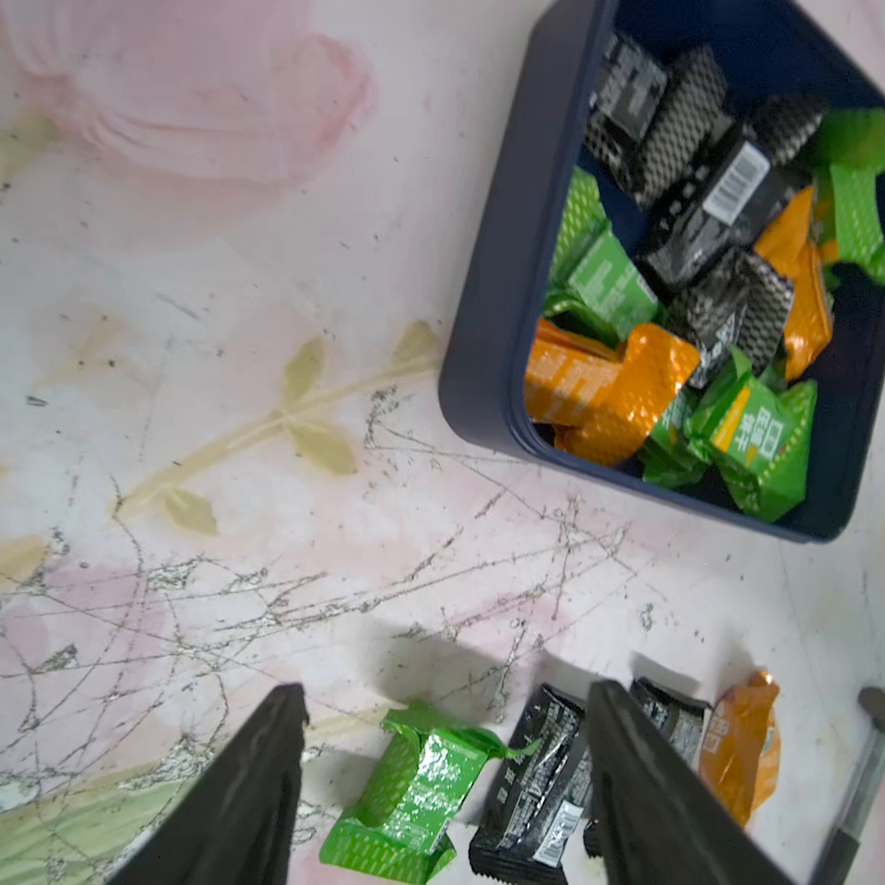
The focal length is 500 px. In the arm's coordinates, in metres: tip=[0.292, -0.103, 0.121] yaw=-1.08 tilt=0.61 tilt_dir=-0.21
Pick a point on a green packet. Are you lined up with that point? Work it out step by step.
Green packet: pixel (385, 840)
Where the gripper would land if lowered straight down: (334, 567)
Error right in the image: about 0.017 m
Error up in the image: about -0.098 m
Image right, in the arm's axes = (cos(yaw), sin(yaw)) = (cos(-1.08), sin(-1.08)) = (0.471, -0.882)
Image up, in the arm's axes = (-sin(yaw), cos(yaw)) = (0.882, 0.471)
Move = error right * image right + error up * image up = 0.017 * (0.471, -0.882) + (-0.098) * (0.882, 0.471) = (-0.078, -0.061) m
Target = tip + move = (0.292, -0.103) + (-0.078, -0.061) = (0.214, -0.164) m
Length of the move = sqrt((-0.078)^2 + (-0.061)^2) = 0.099 m
Lined up (within 0.02 m)? 0.099 >= 0.02, so no
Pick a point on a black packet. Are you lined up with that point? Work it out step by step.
Black packet: pixel (542, 790)
Where the gripper would land if lowered straight down: (334, 567)
Error right in the image: about 0.087 m
Error up in the image: about -0.099 m
Image right, in the arm's axes = (cos(yaw), sin(yaw)) = (cos(-1.08), sin(-1.08)) = (0.471, -0.882)
Image up, in the arm's axes = (-sin(yaw), cos(yaw)) = (0.882, 0.471)
Move = error right * image right + error up * image up = 0.087 * (0.471, -0.882) + (-0.099) * (0.882, 0.471) = (-0.046, -0.123) m
Target = tip + move = (0.292, -0.103) + (-0.046, -0.123) = (0.246, -0.226) m
Length of the move = sqrt((-0.046)^2 + (-0.123)^2) = 0.131 m
Lined up (within 0.02 m)? 0.131 >= 0.02, so no
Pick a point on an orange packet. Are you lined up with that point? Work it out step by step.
Orange packet: pixel (739, 760)
Where the gripper would land if lowered straight down: (334, 567)
Error right in the image: about 0.203 m
Error up in the image: about -0.112 m
Image right, in the arm's axes = (cos(yaw), sin(yaw)) = (cos(-1.08), sin(-1.08)) = (0.471, -0.882)
Image up, in the arm's axes = (-sin(yaw), cos(yaw)) = (0.882, 0.471)
Move = error right * image right + error up * image up = 0.203 * (0.471, -0.882) + (-0.112) * (0.882, 0.471) = (-0.003, -0.232) m
Target = tip + move = (0.292, -0.103) + (-0.003, -0.232) = (0.289, -0.335) m
Length of the move = sqrt((-0.003)^2 + (-0.232)^2) = 0.232 m
Lined up (within 0.02 m)? 0.232 >= 0.02, so no
